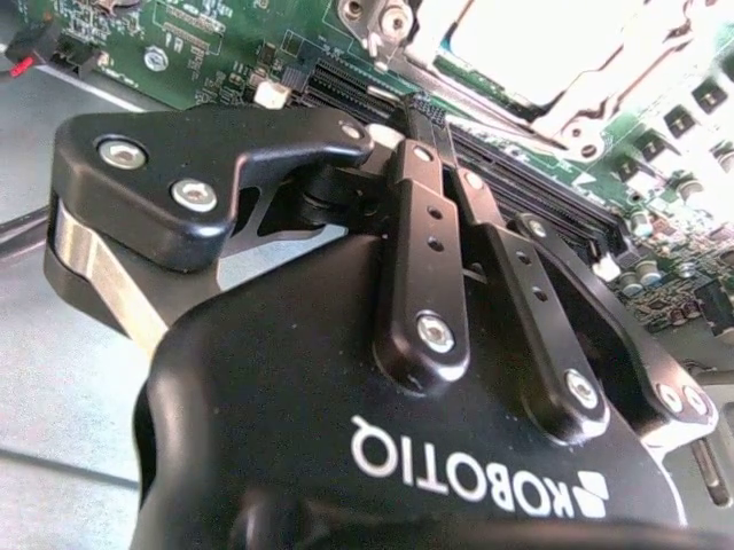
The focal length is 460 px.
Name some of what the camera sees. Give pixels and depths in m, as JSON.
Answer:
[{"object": "cpu", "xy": [539, 47], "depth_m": 0.129}]

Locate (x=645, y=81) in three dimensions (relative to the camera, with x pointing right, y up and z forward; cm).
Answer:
(8.5, 5.9, 13.7)

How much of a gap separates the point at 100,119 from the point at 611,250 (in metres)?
0.177

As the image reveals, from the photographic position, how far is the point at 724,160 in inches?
6.13

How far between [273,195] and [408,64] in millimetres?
73

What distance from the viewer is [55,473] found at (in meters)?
0.092

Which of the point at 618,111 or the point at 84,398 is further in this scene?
the point at 618,111

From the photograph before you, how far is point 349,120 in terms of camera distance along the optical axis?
0.110m

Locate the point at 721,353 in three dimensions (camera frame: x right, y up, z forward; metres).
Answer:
(0.159, -0.036, 0.202)

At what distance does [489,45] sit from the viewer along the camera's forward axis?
130 millimetres

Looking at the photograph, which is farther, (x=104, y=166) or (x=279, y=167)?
(x=279, y=167)

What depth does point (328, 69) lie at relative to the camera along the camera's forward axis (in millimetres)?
145

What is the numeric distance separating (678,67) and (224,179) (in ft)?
0.460

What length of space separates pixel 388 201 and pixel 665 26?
0.319 feet

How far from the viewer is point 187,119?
0.273 ft

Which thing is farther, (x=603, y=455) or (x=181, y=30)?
(x=181, y=30)

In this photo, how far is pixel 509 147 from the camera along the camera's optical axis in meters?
0.163

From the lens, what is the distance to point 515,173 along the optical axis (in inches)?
6.64
